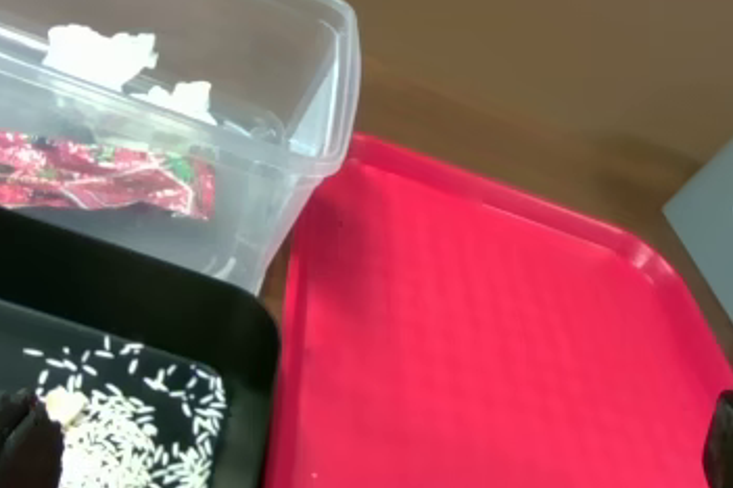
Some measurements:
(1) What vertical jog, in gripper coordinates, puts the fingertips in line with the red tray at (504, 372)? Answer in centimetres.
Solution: 17.8cm down
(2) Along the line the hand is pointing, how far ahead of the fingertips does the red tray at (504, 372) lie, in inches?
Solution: 8.4in
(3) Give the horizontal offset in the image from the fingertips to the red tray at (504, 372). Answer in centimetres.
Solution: 6.6cm right
